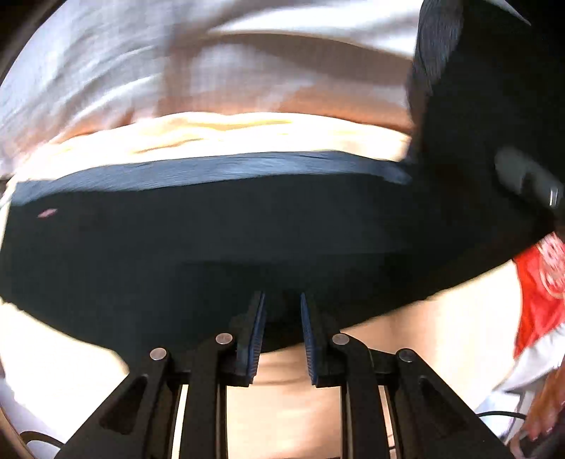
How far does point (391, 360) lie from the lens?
6.6 cm

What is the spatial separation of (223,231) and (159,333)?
0.310 feet

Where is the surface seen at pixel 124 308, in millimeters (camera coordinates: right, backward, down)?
(-126, -136, 57)

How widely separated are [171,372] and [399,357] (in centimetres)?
8.4

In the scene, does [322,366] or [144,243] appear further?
[144,243]

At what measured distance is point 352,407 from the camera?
0.04m

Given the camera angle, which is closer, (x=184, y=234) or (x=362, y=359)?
(x=362, y=359)

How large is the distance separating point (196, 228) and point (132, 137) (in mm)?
162

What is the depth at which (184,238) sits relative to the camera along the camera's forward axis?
16.1 cm

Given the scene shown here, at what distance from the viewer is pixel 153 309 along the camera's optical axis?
0.14 m

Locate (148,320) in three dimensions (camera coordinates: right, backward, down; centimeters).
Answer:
(-10.1, -13.5, 6.3)

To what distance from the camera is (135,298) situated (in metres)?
0.14

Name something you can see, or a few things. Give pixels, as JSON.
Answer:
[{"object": "grey-blue patterned band", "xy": [219, 170]}, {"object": "peach bed sheet", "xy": [459, 329]}, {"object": "black pants", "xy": [212, 247]}, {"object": "grey-and-white striped duvet", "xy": [177, 64]}]

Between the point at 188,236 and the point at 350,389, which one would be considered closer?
the point at 350,389

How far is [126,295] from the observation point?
140 millimetres

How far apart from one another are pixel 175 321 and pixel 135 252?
0.221 feet

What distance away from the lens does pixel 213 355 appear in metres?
0.07

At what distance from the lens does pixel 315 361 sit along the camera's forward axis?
69 millimetres
